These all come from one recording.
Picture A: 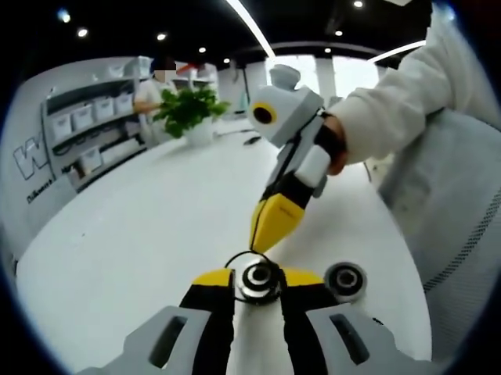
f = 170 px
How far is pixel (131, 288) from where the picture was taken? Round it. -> Approximately 5in.
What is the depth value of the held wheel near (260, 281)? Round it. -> Approximately 5in.
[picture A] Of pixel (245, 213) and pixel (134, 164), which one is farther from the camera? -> Pixel (134, 164).
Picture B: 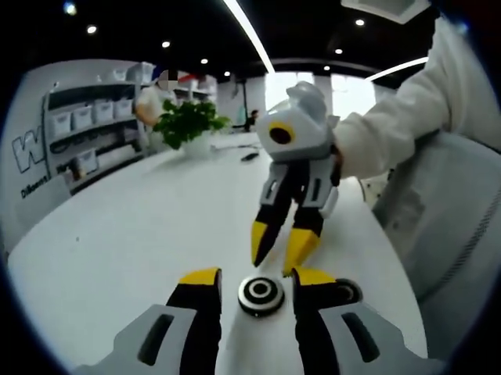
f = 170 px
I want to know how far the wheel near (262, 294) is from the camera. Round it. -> Approximately 5in.
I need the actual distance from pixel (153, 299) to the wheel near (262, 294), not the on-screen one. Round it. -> Approximately 5in.
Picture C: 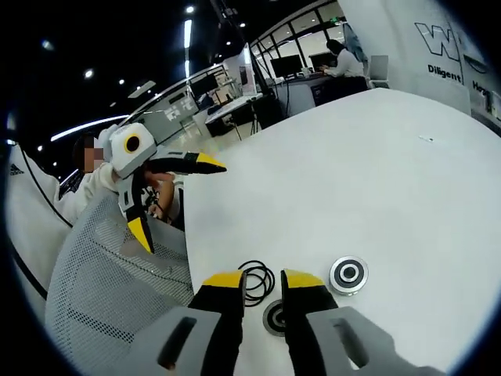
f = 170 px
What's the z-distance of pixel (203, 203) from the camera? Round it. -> Approximately 14in.
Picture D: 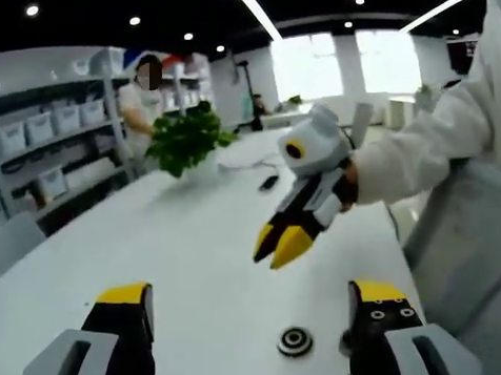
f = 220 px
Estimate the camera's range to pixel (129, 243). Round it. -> Approximately 21in.
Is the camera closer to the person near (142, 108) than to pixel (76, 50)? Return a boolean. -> True
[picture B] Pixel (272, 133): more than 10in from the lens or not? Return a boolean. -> False
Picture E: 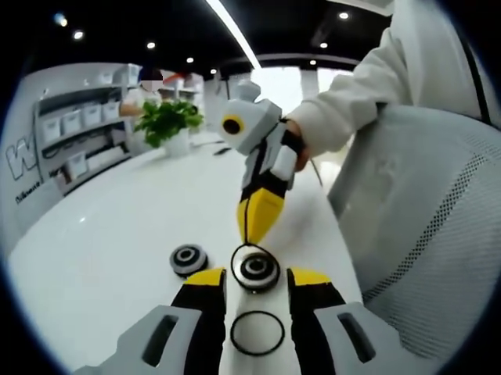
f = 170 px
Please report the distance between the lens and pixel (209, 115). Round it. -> Approximately 186in.
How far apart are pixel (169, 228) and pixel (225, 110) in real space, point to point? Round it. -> Approximately 8in.
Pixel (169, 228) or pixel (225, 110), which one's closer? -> Pixel (225, 110).
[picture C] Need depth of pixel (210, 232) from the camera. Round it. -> Approximately 11in.
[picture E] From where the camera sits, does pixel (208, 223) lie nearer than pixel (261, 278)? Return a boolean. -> False
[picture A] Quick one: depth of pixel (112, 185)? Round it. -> Approximately 19in.
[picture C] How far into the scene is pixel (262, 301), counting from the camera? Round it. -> Approximately 6in.
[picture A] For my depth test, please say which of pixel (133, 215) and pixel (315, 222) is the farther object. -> Pixel (133, 215).
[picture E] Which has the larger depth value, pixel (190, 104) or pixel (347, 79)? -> Pixel (190, 104).
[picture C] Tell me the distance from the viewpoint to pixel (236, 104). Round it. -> Approximately 25in.
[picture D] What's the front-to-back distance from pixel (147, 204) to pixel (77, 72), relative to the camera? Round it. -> Approximately 29in.
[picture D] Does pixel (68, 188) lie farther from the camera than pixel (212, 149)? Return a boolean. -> True
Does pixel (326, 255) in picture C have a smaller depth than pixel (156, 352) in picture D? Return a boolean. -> True
